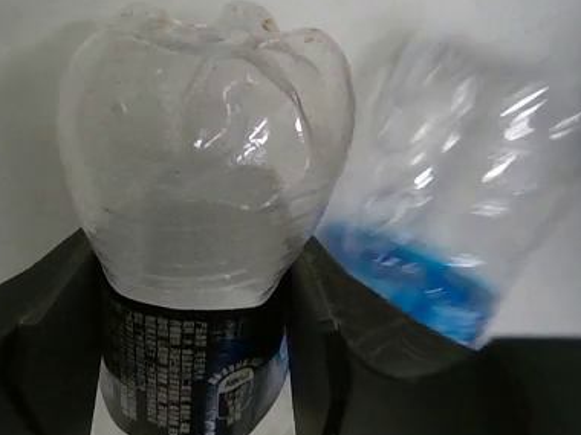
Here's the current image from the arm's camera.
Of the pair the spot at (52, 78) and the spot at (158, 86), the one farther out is the spot at (52, 78).
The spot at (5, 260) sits seventeen centimetres from the camera.
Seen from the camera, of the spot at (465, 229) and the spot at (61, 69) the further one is the spot at (465, 229).
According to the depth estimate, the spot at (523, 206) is twenty-eight centimetres from the camera.
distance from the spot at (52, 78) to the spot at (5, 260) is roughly six centimetres
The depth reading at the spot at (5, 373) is seven centimetres.
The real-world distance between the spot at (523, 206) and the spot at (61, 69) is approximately twenty-one centimetres.
